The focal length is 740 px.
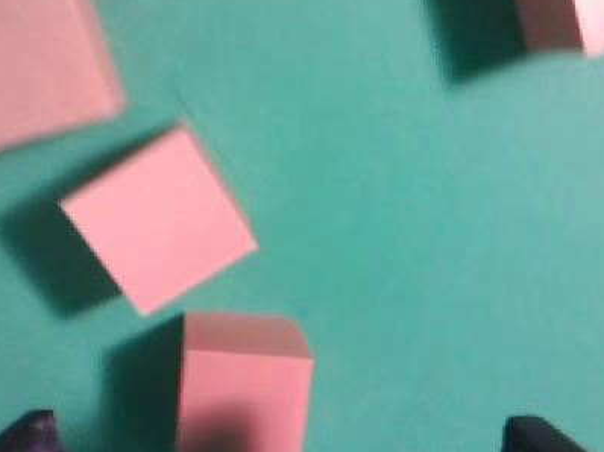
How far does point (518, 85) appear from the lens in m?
0.202

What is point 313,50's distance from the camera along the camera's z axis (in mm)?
194

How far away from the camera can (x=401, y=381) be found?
0.718 feet

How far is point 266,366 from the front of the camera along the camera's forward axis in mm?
179

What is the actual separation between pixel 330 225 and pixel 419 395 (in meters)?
0.059

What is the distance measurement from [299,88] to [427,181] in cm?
4.3

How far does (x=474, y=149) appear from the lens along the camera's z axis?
0.671ft

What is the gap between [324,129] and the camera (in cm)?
19.9

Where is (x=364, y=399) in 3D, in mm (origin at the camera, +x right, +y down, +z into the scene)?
(19, 51, 219)

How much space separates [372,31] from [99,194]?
0.269 ft

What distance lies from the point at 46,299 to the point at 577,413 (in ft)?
0.522

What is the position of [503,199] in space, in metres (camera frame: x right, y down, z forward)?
(0.056, -0.007, 0.209)

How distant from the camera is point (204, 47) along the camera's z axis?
0.190 m

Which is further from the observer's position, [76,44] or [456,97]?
[456,97]

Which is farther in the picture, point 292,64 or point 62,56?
point 292,64

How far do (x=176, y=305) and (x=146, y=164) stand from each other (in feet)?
0.171

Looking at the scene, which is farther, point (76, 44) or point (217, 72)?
point (217, 72)

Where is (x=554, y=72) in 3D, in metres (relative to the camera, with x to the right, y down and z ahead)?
(0.068, -0.041, 0.203)

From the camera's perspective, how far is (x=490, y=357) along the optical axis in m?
0.220

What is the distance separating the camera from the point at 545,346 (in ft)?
0.725

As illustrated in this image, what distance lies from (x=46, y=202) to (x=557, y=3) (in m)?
0.134
